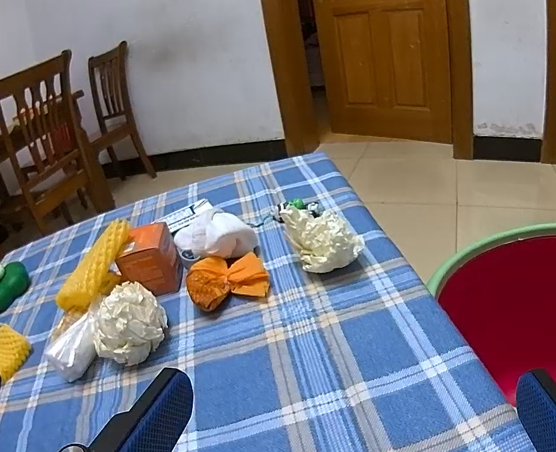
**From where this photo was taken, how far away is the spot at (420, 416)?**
6.9 in

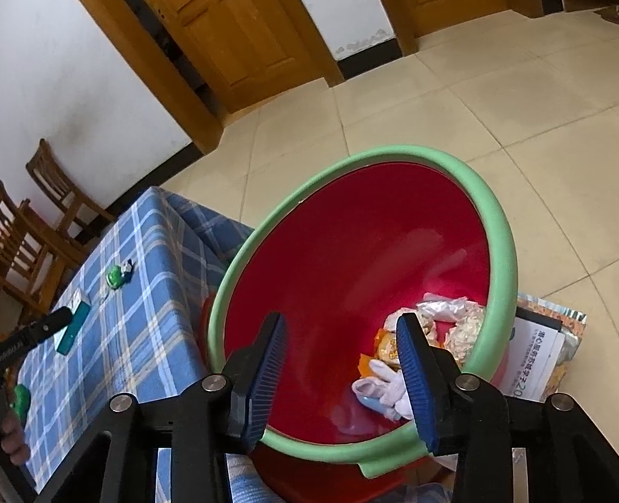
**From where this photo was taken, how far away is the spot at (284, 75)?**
71.6 in

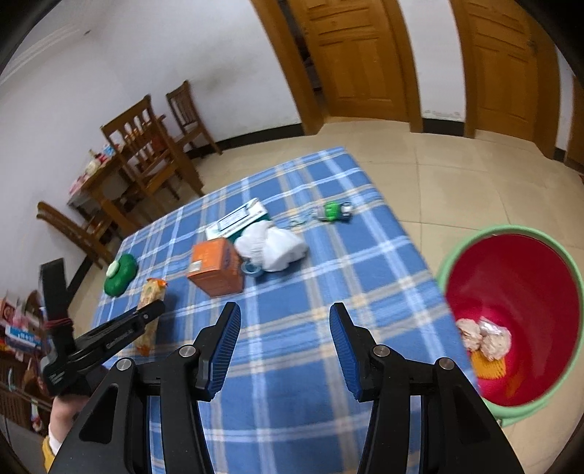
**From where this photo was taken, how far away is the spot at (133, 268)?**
13.7 in

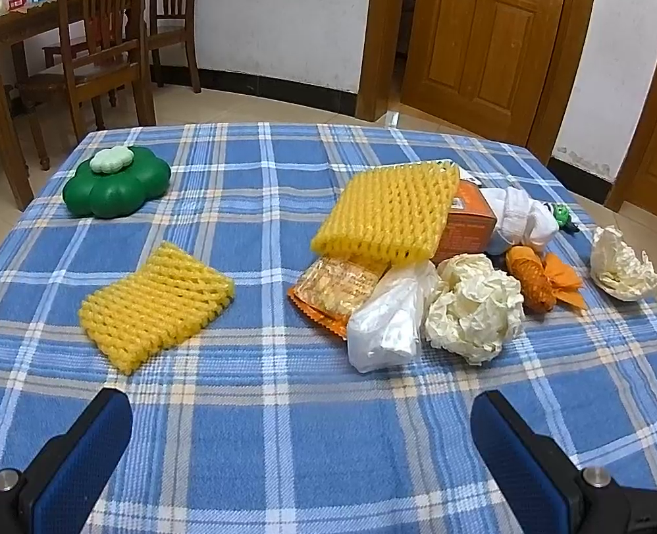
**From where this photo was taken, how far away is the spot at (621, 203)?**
62.7 in

